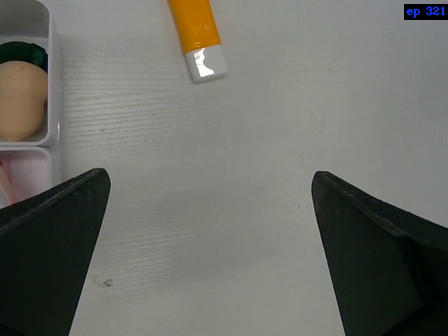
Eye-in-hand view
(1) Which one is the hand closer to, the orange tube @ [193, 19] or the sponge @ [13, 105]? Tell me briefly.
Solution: I'd say the sponge.
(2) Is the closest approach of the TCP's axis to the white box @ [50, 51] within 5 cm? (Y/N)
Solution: N
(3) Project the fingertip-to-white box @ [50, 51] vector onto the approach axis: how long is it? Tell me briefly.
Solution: Close to 9.8 cm.
